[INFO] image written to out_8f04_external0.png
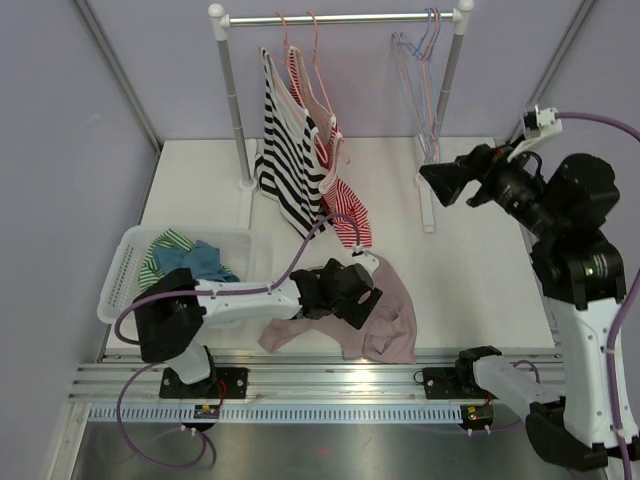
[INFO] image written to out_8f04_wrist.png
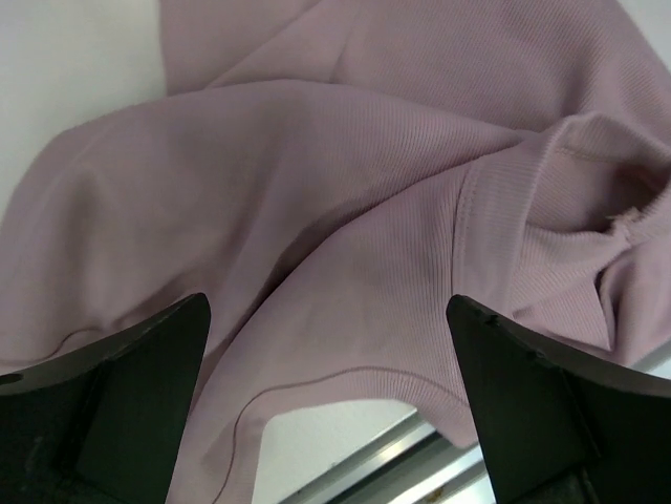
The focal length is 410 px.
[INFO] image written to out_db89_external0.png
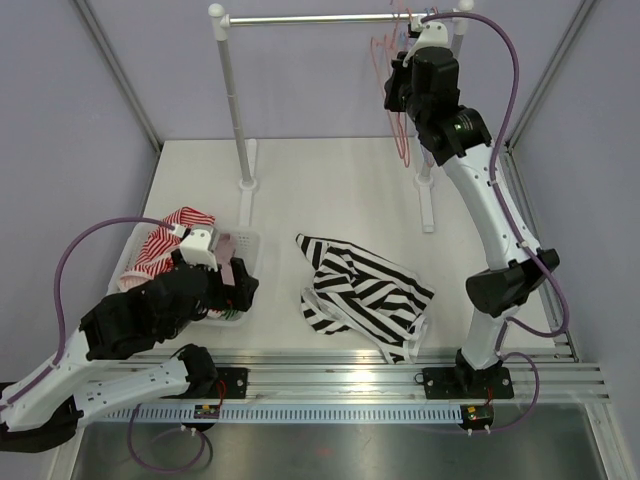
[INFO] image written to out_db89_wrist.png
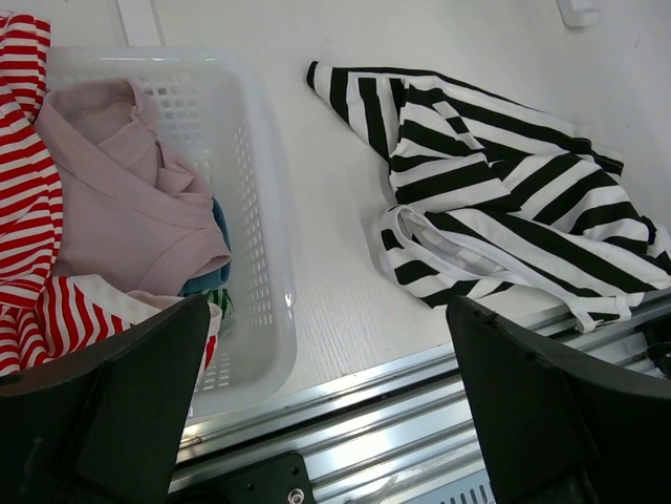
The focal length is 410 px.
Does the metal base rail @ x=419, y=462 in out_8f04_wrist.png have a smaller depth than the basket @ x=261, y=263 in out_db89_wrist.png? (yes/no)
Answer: yes
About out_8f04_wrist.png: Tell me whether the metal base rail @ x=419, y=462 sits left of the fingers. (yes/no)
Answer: no
